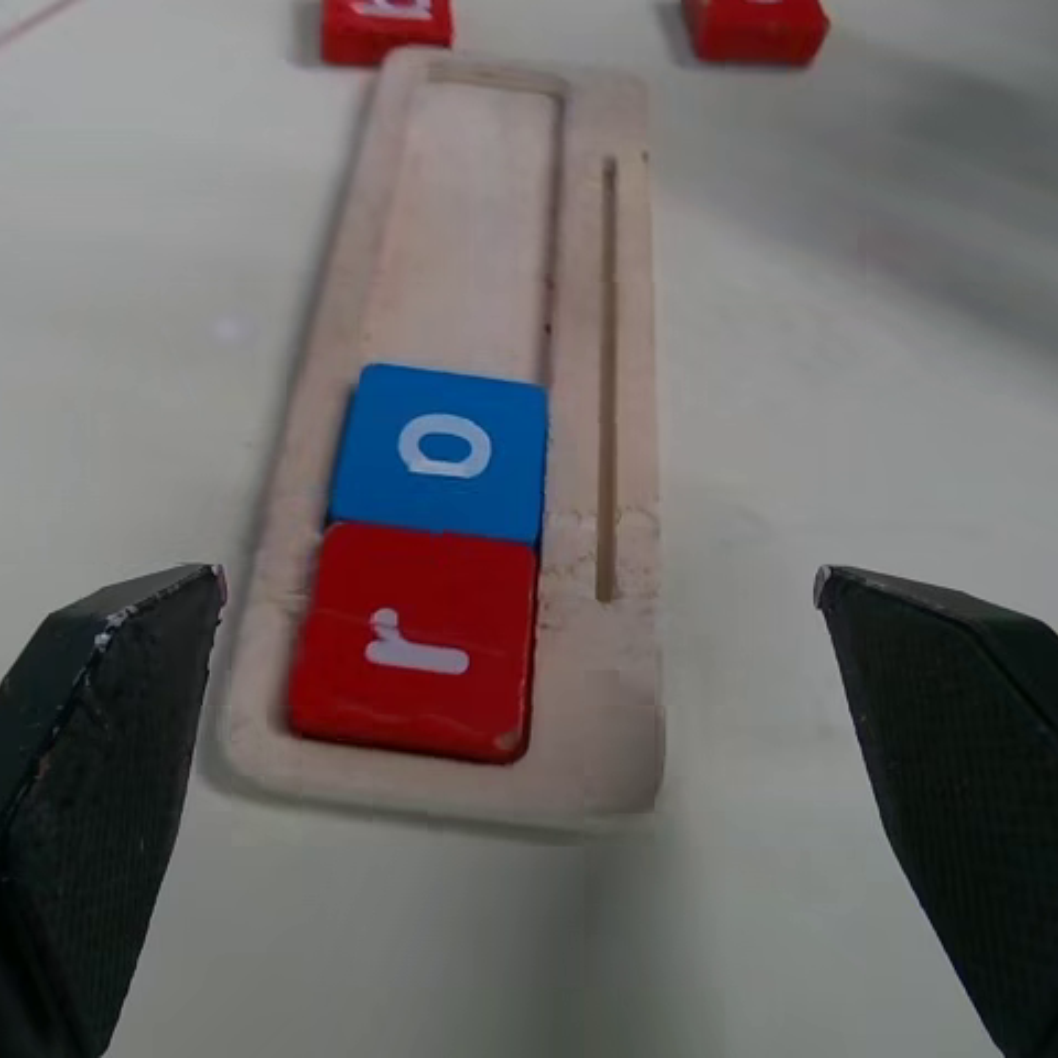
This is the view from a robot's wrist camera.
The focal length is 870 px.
- How much jaw opening does the red tile at (415, 633) require in cm? Return JSON.
- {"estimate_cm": 3.1}
- Measure the width of the pale wooden tray from the image. Use cm. Return JSON.
- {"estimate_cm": 5.8}
- Which of the red tile at (415, 633) and the pale wooden tray is at the greater distance from the camera? Return JSON.
- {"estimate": "pale wooden tray"}
- distance the red tile at (415, 633) and the pale wooden tray at (490, 254)
Use cm. Return JSON.
- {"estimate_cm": 8.1}
